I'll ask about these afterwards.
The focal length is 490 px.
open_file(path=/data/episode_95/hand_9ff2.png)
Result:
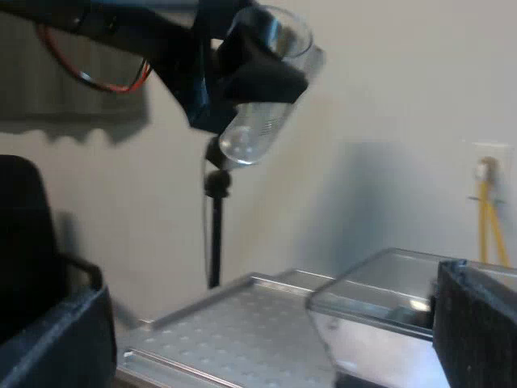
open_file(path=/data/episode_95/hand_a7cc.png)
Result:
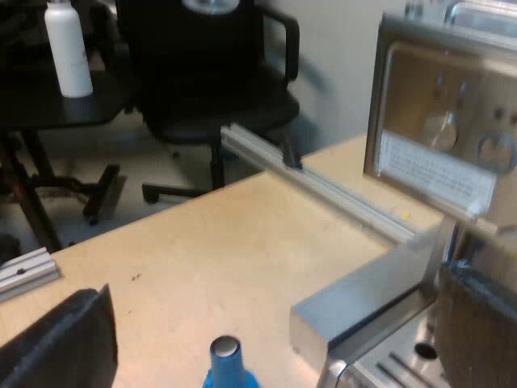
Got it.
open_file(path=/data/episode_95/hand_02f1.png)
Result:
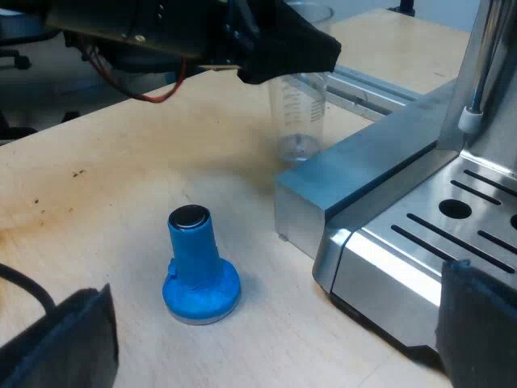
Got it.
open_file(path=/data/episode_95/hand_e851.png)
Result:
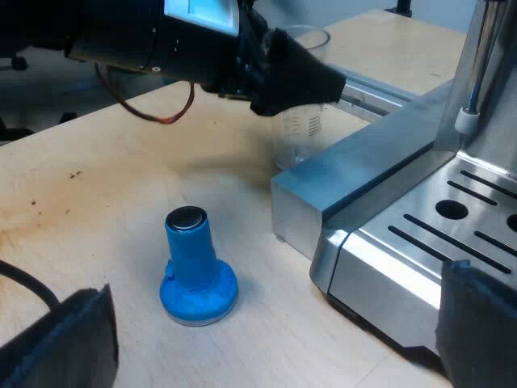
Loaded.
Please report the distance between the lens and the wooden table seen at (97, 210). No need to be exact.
41cm
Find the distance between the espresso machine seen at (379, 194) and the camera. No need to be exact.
32cm
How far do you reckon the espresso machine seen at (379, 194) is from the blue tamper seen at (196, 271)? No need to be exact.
13cm
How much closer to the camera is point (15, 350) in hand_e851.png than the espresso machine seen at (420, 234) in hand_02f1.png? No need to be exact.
21cm
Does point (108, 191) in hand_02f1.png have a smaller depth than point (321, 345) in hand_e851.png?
no
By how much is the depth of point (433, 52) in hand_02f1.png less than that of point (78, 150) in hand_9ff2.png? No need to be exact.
130cm
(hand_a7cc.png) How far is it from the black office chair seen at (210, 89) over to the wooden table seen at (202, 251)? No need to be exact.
107cm
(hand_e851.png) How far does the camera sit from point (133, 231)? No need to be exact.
38cm
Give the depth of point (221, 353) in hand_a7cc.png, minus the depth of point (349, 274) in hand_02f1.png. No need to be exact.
9cm
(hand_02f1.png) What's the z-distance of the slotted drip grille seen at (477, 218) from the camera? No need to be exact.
29cm
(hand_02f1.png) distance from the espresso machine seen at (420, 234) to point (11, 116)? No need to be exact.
213cm
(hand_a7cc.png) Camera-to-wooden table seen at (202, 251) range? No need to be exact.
60cm
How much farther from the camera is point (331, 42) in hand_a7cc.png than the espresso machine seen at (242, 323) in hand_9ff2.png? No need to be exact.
128cm
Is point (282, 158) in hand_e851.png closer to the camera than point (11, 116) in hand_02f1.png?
yes
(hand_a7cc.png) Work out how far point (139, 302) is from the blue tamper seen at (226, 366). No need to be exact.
18cm
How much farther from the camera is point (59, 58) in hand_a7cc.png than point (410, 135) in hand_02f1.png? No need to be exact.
74cm
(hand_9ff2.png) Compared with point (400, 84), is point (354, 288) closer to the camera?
yes
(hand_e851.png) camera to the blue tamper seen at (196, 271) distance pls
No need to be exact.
30cm
